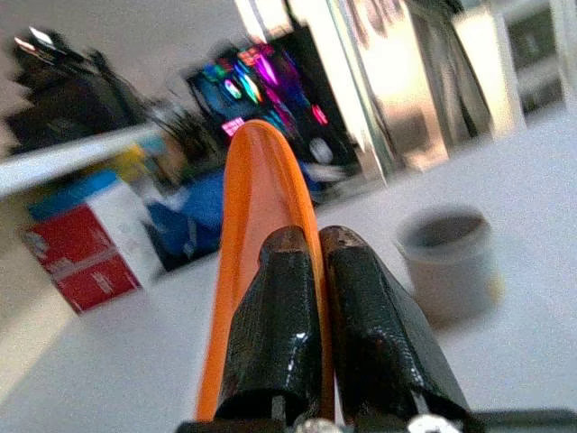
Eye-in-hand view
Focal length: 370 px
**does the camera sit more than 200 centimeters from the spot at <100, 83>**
Nope

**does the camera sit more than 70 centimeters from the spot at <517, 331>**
Nope

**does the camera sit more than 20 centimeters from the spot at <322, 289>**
Nope

